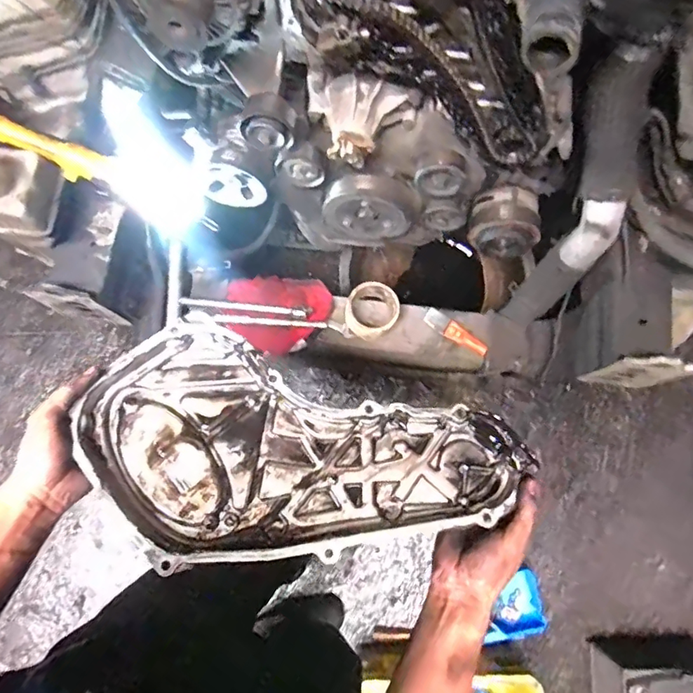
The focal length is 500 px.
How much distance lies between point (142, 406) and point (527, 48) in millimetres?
495

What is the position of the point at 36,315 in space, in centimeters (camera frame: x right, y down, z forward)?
(-88.8, -9.0, 142.7)

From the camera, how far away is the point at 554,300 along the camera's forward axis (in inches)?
35.31

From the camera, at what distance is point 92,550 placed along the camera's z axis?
1322 mm

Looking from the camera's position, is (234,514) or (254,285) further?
(254,285)

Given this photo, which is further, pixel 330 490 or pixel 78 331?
pixel 78 331

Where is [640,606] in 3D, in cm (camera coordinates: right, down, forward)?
(79.5, 70.2, 134.5)

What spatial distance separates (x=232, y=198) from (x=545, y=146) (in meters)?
0.516

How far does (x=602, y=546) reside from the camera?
137.2 centimetres

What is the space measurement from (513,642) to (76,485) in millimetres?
1230

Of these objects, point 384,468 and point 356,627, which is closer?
point 384,468

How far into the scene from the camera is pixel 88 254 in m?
0.835

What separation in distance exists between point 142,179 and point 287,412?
0.563m

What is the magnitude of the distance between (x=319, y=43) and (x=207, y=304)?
0.478 meters

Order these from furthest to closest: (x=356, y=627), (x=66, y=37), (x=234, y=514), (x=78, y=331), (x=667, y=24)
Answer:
(x=78, y=331) > (x=356, y=627) > (x=66, y=37) > (x=667, y=24) > (x=234, y=514)

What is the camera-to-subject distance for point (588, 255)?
78.0cm

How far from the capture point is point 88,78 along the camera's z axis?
0.880 meters

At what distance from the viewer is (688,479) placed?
4.865ft

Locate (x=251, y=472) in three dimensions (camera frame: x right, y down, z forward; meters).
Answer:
(-0.098, 0.130, 0.515)

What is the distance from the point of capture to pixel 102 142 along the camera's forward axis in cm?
92.7

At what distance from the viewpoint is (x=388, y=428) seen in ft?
1.753

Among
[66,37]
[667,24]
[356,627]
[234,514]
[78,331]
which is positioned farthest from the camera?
[78,331]

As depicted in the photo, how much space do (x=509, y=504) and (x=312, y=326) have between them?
50.2cm
